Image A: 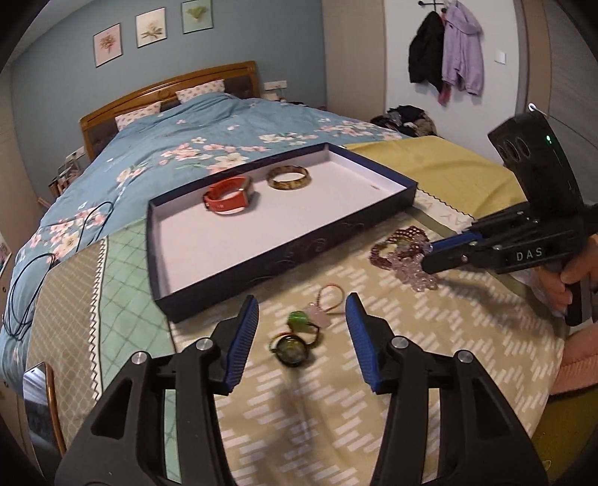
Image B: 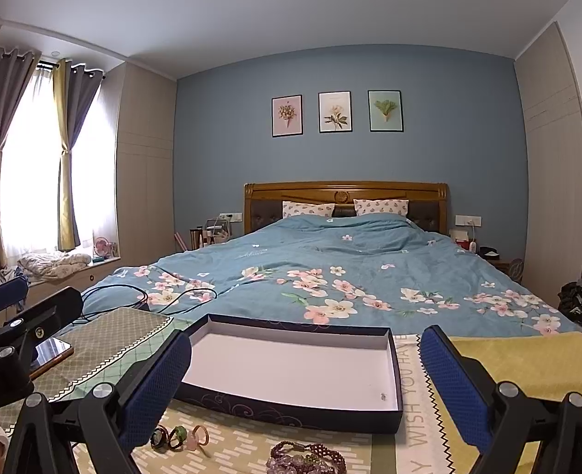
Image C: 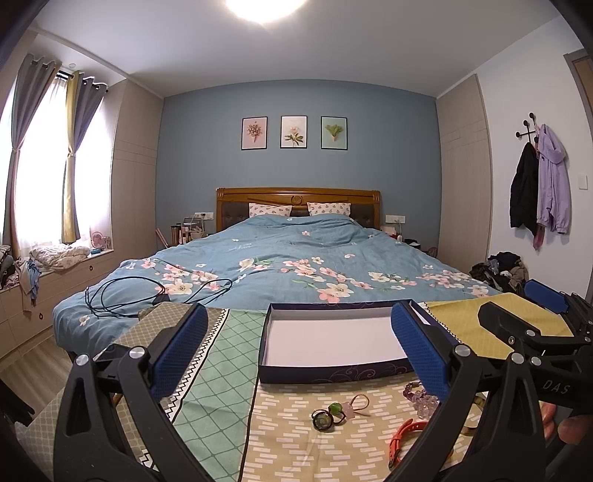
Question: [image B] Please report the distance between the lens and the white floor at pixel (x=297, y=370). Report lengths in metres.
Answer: 0.344 m

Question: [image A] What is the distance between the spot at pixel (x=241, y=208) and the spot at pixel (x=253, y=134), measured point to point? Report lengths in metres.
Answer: 0.767 m

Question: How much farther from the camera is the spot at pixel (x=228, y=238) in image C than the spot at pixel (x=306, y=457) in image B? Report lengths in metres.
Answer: 1.474 m

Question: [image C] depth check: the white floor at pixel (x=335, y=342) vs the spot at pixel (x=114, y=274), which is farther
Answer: The spot at pixel (x=114, y=274)

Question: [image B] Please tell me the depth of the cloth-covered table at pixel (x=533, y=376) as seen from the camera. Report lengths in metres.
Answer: 0.235 m

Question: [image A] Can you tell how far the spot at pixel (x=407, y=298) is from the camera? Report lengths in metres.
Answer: 0.170 m

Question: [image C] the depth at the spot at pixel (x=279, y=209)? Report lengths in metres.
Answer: 2.294 m

